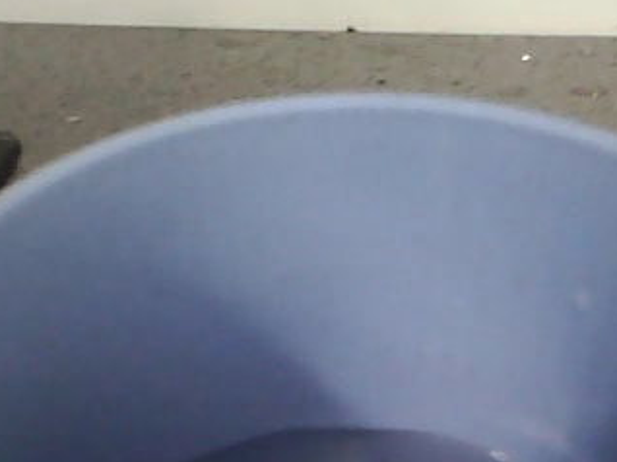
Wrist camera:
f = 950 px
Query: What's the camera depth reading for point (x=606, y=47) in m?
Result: 0.380
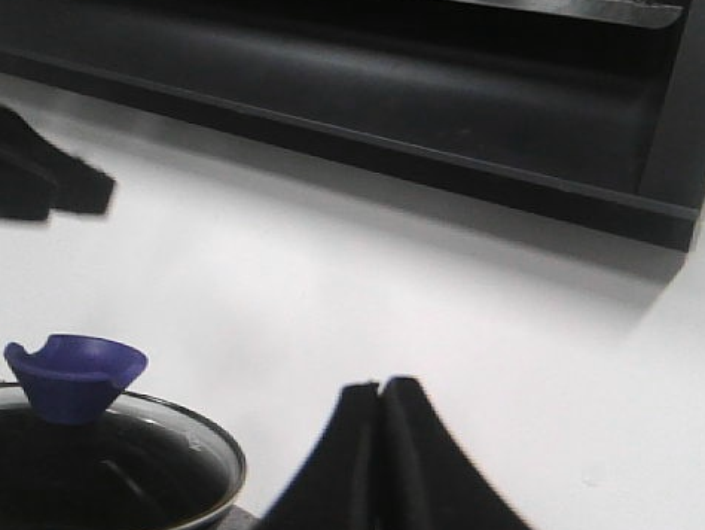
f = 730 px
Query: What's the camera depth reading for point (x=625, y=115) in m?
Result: 0.431
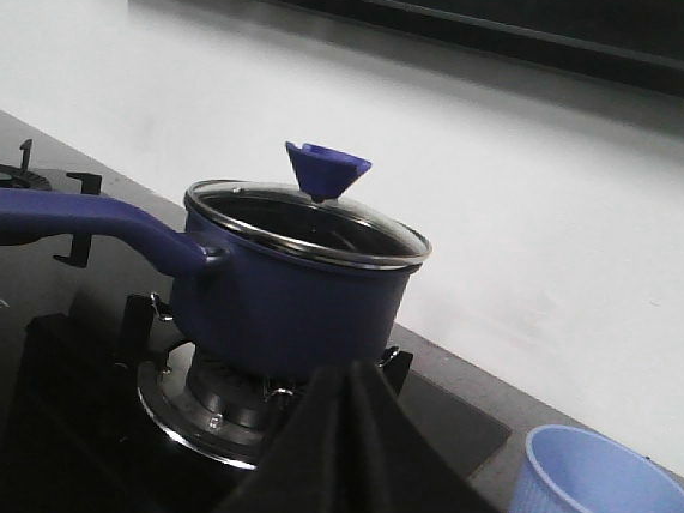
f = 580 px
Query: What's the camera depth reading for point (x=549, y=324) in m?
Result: 0.583
